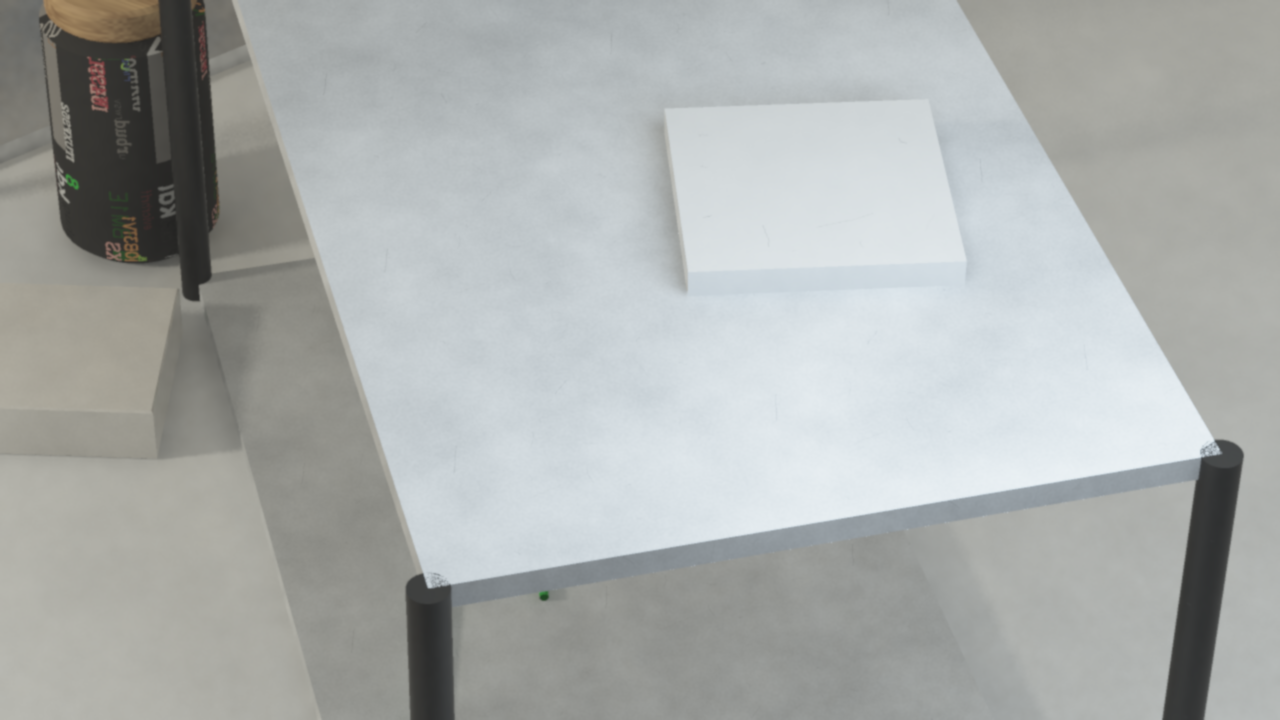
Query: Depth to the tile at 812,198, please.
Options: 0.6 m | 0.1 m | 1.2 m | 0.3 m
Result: 1.2 m
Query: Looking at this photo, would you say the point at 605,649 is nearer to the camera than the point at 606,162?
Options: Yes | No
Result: No
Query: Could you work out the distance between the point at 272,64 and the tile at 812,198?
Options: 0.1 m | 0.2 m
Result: 0.2 m
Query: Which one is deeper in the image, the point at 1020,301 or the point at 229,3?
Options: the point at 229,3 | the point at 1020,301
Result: the point at 229,3
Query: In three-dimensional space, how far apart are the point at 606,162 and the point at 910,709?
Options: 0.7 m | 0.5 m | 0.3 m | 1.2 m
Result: 0.3 m
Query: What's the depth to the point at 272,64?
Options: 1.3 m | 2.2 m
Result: 1.3 m
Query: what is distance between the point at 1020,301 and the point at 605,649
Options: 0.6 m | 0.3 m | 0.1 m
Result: 0.3 m
